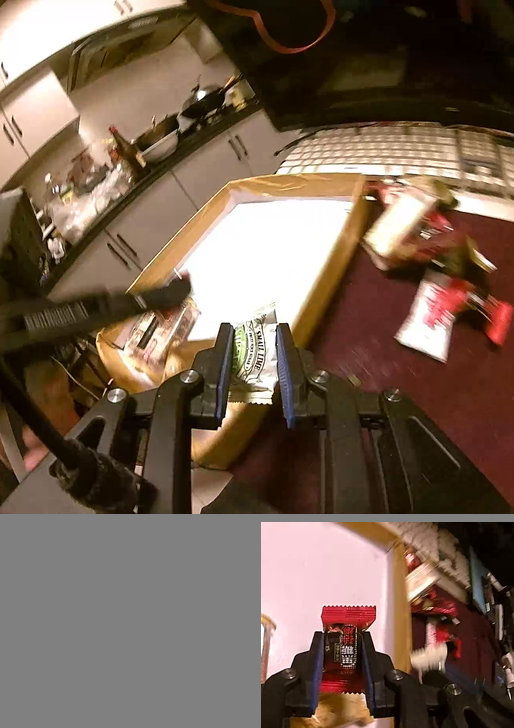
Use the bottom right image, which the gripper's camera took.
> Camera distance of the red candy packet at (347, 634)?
12.1 centimetres.
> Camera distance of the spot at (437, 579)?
31.4 centimetres.
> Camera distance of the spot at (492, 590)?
50.3 centimetres.
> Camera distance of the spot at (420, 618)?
29.9 centimetres.
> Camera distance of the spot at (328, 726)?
12.6 centimetres.
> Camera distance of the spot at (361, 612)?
13.0 centimetres.
